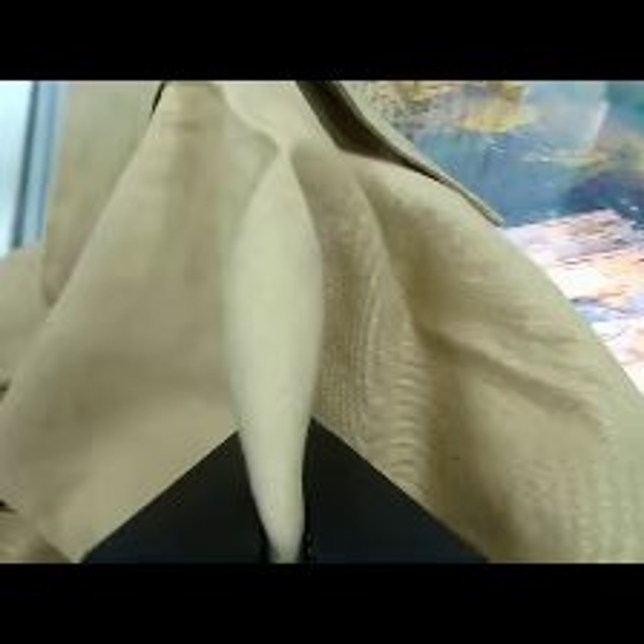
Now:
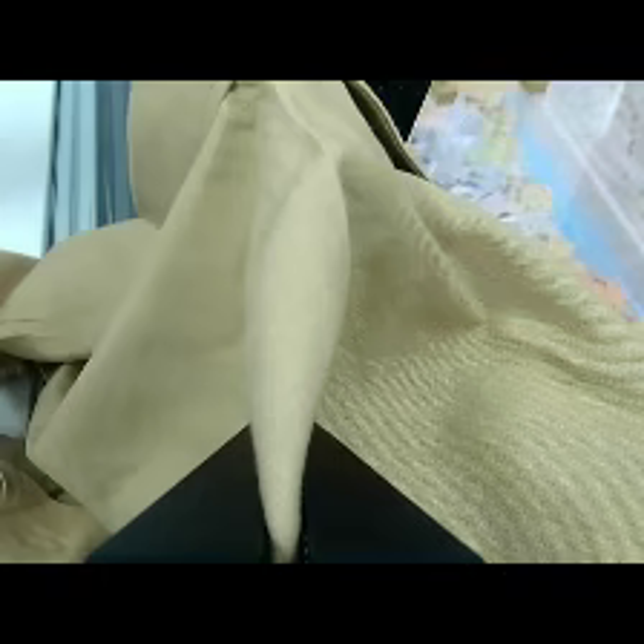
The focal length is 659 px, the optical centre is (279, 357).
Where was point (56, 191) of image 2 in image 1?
[24, 196]
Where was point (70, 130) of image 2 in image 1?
[42, 137]
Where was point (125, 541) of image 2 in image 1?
on the gripper
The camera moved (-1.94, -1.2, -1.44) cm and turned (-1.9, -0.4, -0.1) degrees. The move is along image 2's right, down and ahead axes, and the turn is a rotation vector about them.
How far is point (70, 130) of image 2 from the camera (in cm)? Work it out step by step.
Match in image 1: (42, 137)
Lens distortion: small
With the camera's turn undone = (42, 137) rotated by (1.9, 0.4, 0.1) degrees = (45, 113)
Shift in x = 45 - 70 = -25 px
Pixels from centre = 45 - 279 = -234 px
Depth = (focal length · move right - pixels from centre · move ahead) / shift = (659 · (-1.94) - (-234) · (-1.44)) / (-25) = (-1278.46 - 336.96) / (-25) = -1615.42 / (-25) = 64.6 cm
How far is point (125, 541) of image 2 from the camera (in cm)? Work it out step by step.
Match in image 1: it moves with the camera, so can't triangulate
Depth by eye ≈ 14.1 cm
